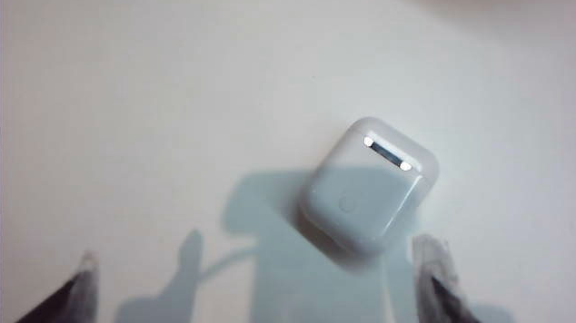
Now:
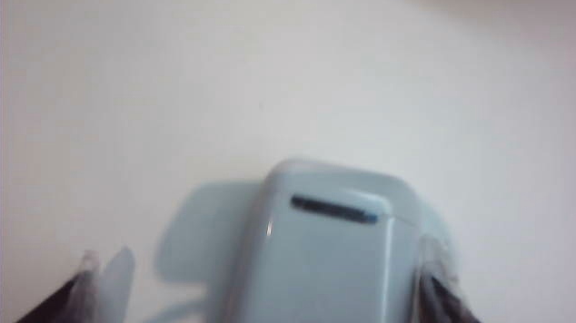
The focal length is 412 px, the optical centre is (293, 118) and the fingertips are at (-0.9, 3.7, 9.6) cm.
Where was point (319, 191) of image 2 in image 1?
[381, 140]
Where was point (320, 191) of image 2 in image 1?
[381, 140]
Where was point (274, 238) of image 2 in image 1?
[348, 156]
